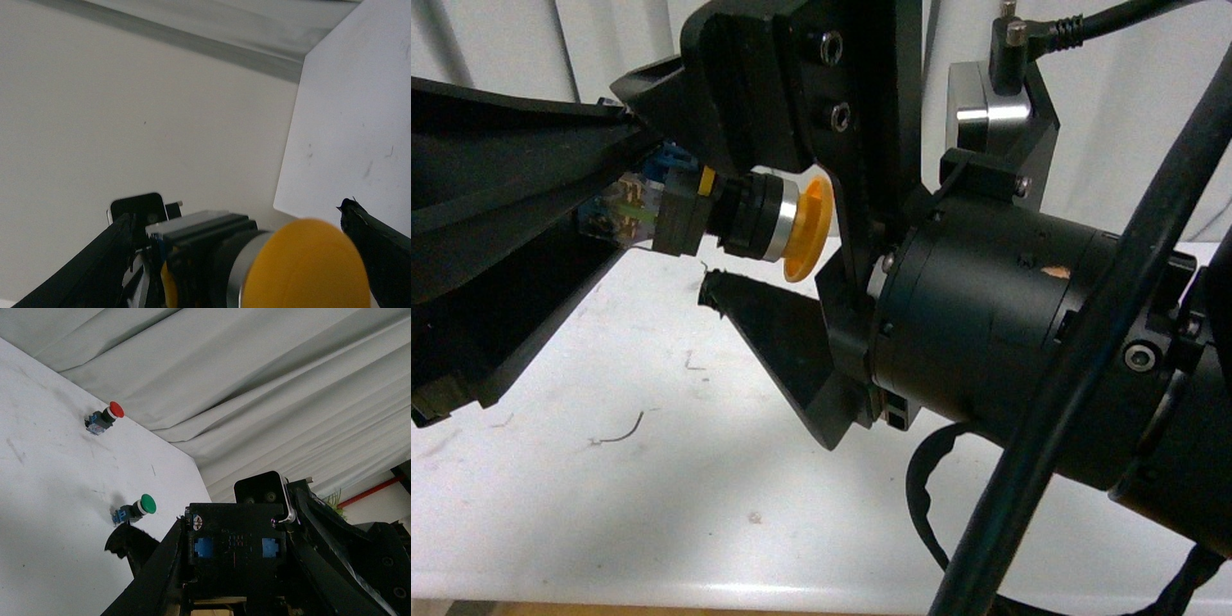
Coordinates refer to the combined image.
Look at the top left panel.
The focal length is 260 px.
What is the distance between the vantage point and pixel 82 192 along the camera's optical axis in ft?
2.35

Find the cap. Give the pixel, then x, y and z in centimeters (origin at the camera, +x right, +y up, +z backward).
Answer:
(308, 265), at (2.5, -2.7, -6.3)

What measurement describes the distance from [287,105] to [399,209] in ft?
1.65

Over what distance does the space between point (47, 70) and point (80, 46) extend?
0.11m

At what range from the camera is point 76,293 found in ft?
0.21

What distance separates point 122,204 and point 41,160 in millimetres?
625

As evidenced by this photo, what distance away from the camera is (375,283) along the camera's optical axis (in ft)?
0.27

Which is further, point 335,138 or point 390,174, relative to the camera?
point 335,138

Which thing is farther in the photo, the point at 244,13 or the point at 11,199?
the point at 11,199

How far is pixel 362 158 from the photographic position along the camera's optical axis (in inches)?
16.95

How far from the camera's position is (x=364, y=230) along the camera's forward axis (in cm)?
8.5

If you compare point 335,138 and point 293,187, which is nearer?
point 335,138

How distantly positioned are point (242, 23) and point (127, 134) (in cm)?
43.3

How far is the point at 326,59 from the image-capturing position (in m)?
0.64

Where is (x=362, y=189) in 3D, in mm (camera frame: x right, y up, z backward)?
(254, -53, -412)

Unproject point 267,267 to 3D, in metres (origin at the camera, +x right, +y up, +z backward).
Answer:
(0.016, -0.028, -0.065)

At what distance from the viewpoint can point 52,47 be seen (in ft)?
2.29

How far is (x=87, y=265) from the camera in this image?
0.229ft
